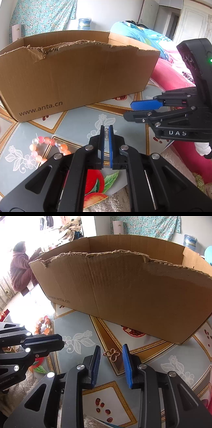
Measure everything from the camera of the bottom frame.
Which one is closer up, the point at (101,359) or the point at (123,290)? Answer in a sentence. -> The point at (123,290) is nearer the lens.
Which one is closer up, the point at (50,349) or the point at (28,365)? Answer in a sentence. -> The point at (28,365) is nearer the lens.
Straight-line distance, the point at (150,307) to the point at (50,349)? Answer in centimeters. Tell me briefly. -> Roughly 12.8 cm in a straight line.
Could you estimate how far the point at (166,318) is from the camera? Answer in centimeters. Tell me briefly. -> Roughly 9.9 cm from the viewpoint.
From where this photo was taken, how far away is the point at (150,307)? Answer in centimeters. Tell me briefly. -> Roughly 9.9 cm from the viewpoint.
